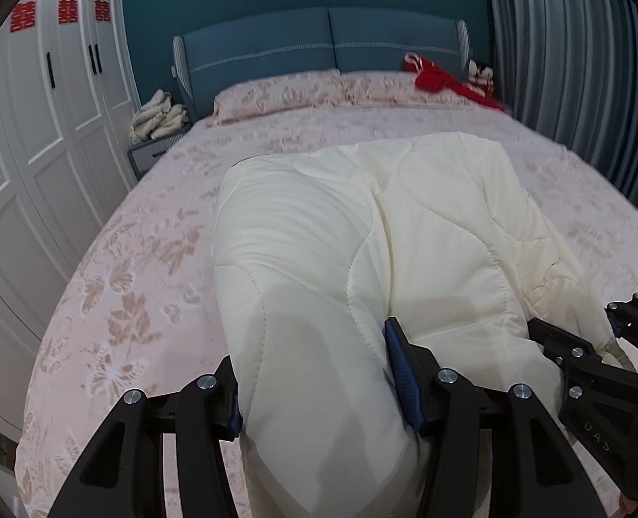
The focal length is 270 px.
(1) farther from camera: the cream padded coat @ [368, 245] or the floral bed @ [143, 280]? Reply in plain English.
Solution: Probably the floral bed.
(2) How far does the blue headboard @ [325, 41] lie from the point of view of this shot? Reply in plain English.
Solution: Maybe 1.217 m.
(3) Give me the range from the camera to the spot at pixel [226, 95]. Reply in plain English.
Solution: Somewhere near 1.132 m.
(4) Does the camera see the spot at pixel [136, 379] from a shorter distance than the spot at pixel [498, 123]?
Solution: Yes.
